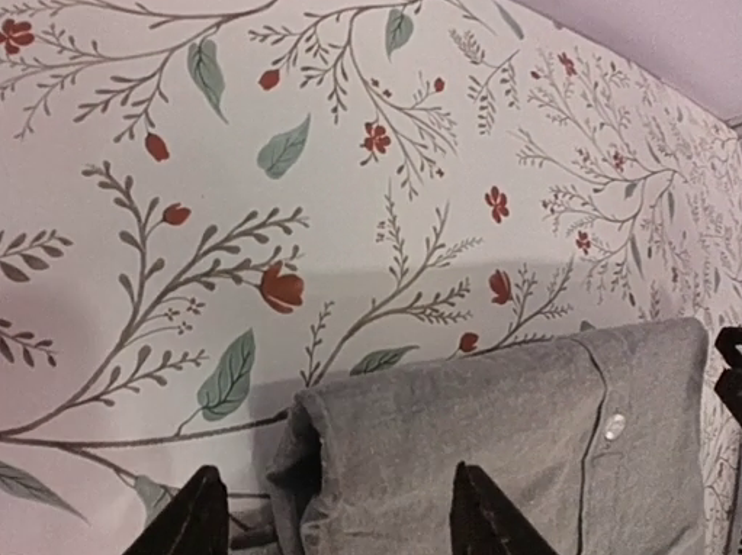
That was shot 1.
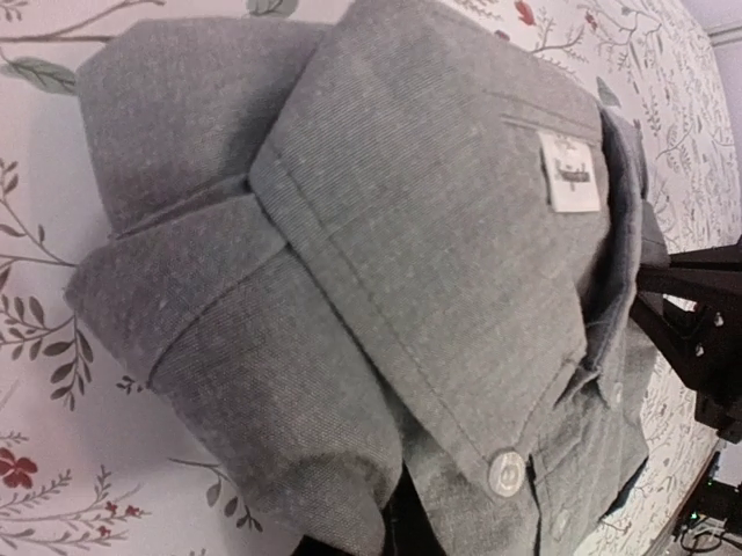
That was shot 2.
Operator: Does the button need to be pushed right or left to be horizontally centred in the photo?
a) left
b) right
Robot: a
